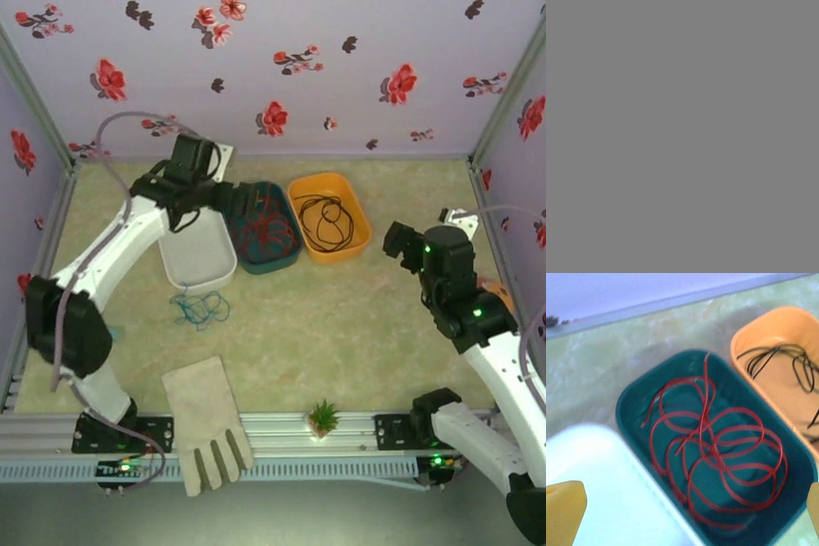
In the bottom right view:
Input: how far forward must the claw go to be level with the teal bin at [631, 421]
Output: ~18.6 centimeters.
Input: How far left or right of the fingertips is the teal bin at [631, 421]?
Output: Left 8.9 centimeters.
